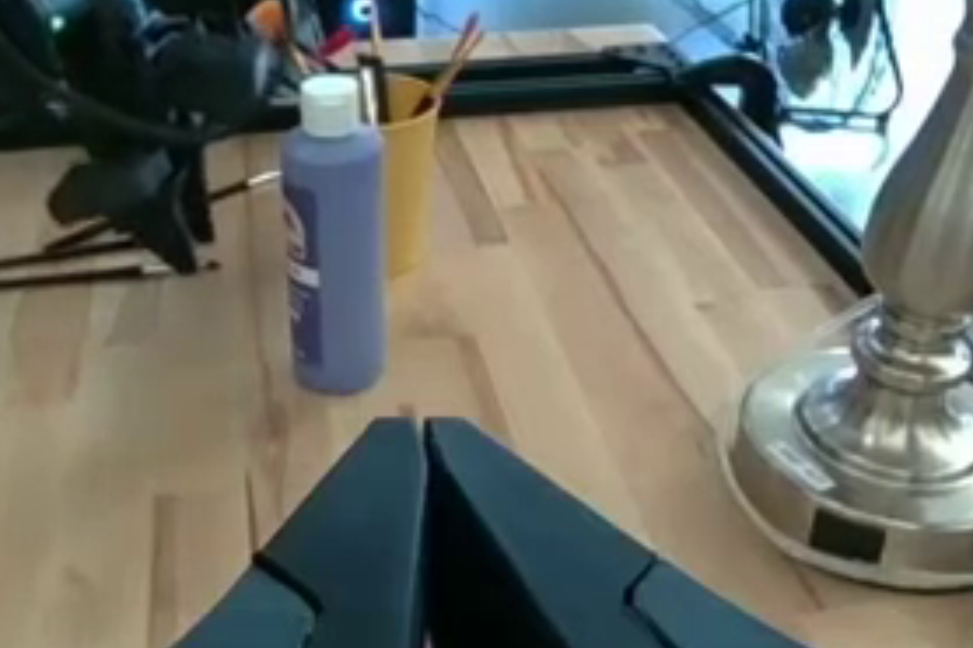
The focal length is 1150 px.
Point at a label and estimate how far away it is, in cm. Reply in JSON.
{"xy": [306, 285], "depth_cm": 56.9}
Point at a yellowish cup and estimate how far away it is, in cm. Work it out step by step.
Pixel: (414, 169)
Endpoints: (409, 78), (409, 271)
Span in pixels = 271 − 78 = 193 px
Actual span ≈ 11.5 cm
Distance from the camera = focal length × actual span / span in pixels = 1150 × 11.5 / 193 = 68.5 cm
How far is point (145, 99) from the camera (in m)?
0.614
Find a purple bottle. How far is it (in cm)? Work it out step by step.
Pixel: (334, 173)
Endpoints: (289, 238), (383, 233)
Span in pixels = √((383 − 289)² + (238 − 233)²) = 94 px
Actual span ≈ 4.6 cm
Distance from the camera = focal length × actual span / span in pixels = 1150 × 4.6 / 94 = 56.3 cm
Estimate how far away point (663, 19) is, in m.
3.258
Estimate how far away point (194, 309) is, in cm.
67.2
